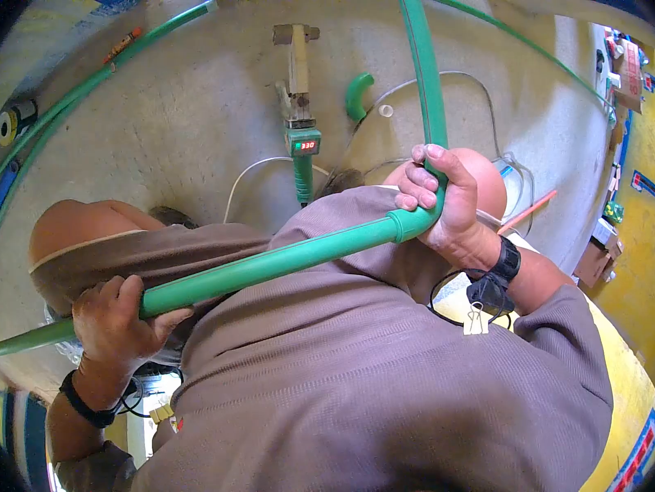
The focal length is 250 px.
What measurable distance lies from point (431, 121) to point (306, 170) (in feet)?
0.89

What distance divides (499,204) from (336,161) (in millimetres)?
374

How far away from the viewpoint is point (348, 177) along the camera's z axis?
1.822 feet

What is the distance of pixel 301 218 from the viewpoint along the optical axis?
36.5 cm

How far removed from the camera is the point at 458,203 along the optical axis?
224 millimetres

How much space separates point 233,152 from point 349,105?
26.3 cm

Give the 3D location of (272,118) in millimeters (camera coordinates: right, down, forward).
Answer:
(-113, -260, 460)

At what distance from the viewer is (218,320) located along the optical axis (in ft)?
0.83

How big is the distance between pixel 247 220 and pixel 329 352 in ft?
1.47

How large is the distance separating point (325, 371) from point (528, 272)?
0.27 metres

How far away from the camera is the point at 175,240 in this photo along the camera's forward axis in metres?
0.27

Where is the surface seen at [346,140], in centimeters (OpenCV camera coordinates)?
(4.3, -23.6, 52.9)

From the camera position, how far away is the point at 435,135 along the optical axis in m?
0.22

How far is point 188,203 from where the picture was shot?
48.8 centimetres

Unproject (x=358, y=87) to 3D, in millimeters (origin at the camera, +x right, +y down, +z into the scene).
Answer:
(62, -330, 448)

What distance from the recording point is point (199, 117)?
0.40 m

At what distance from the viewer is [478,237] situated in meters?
0.24
